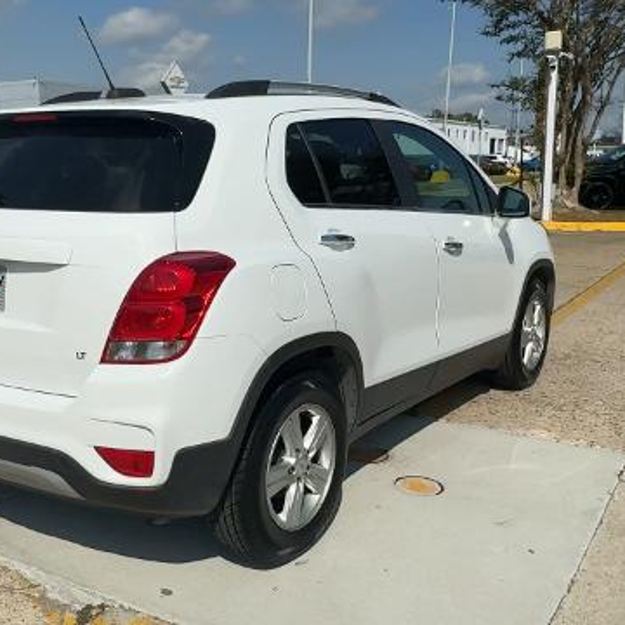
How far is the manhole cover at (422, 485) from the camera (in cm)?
401.2
